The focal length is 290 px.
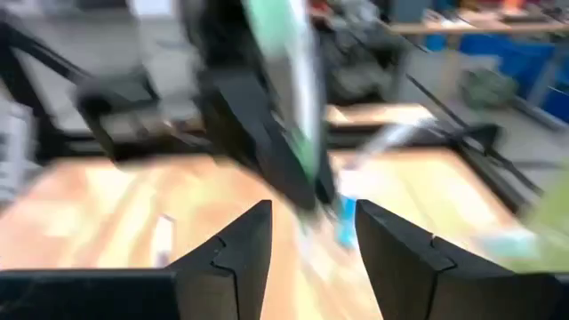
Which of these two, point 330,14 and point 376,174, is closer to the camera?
point 376,174

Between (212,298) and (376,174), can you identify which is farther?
(376,174)

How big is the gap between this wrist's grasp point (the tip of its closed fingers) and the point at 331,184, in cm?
2.1

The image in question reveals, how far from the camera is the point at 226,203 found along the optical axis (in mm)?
418

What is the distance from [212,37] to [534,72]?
3245 mm

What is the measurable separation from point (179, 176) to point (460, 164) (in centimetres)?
47.3

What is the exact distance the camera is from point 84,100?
12.9 cm

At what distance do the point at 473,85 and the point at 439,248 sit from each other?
3111 mm

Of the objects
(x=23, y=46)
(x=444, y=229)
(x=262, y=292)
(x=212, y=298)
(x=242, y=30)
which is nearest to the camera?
(x=212, y=298)

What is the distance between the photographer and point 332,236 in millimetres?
362

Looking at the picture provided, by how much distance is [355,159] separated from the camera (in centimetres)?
50.1

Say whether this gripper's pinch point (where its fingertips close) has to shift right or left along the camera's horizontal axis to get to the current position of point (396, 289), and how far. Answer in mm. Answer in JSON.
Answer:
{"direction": "right", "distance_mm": 19}

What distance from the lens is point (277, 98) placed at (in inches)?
5.68

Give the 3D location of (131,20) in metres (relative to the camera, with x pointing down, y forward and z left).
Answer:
(-2.362, 4.769, 2.597)

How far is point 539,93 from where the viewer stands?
241.4 cm

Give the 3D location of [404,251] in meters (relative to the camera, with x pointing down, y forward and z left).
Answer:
(0.022, 0.070, -0.029)

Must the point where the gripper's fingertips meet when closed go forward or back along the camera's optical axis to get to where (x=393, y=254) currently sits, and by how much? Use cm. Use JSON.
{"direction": "back", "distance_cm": 3.4}

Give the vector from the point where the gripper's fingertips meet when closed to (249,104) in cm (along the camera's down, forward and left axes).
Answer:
(-4.5, 2.7, 2.8)

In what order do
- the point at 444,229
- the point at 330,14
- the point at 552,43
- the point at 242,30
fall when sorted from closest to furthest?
the point at 242,30, the point at 444,229, the point at 330,14, the point at 552,43

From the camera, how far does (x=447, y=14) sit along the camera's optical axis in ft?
6.749

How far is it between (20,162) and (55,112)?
9.7 centimetres

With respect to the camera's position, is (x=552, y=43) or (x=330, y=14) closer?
(x=330, y=14)

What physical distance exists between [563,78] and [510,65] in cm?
43.0

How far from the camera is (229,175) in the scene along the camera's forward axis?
1.545 feet

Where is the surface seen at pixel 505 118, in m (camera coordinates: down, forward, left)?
(-0.369, 2.449, -1.899)

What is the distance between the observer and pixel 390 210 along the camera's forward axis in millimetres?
400

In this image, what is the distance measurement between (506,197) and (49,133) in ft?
2.399
